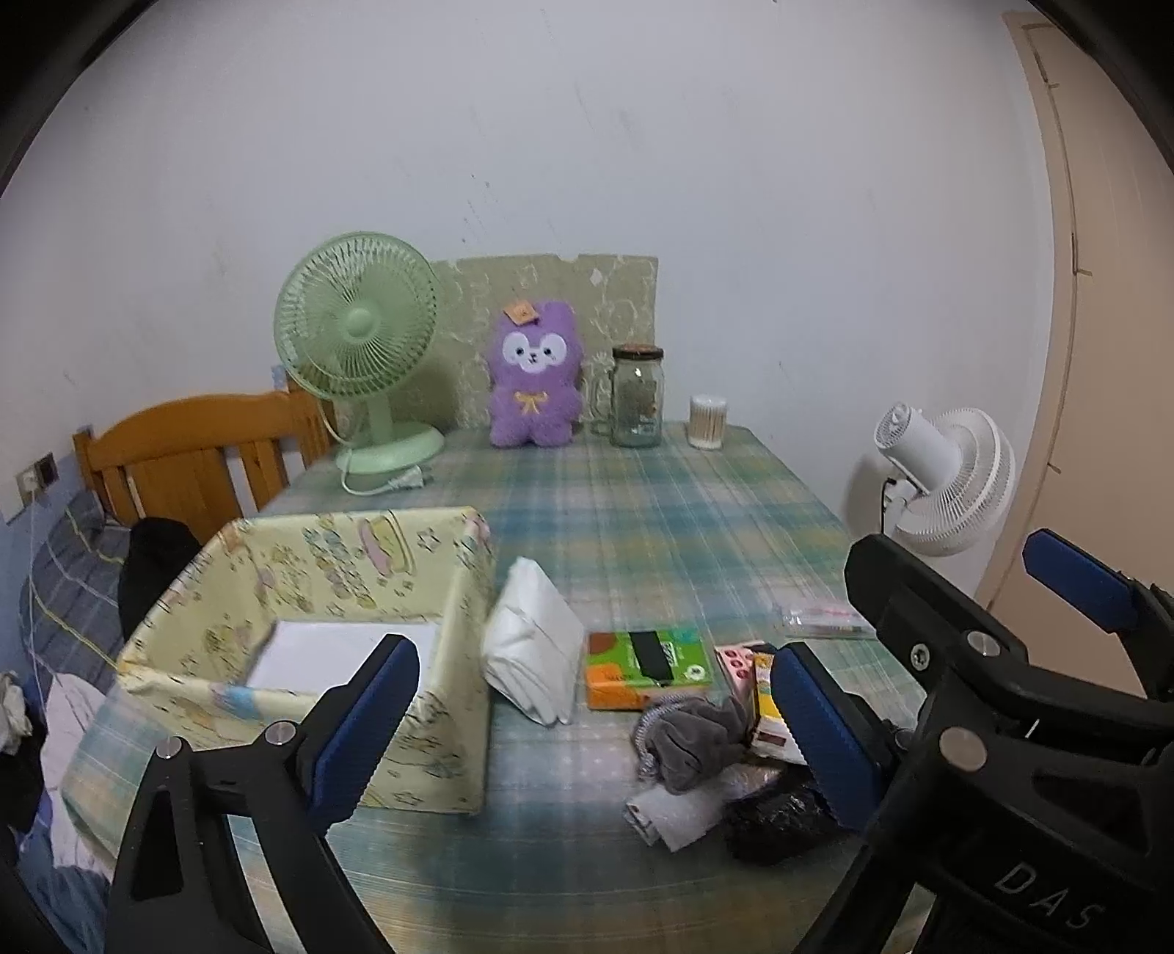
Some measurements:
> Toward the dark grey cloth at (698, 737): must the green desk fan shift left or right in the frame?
right
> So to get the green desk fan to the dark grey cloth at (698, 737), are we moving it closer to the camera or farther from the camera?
closer
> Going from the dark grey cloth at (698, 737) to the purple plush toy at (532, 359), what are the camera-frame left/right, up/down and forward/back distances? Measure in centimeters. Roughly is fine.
left by 13; up by 32; forward by 42
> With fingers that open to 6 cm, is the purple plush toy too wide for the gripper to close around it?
yep
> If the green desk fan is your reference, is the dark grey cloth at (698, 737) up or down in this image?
down
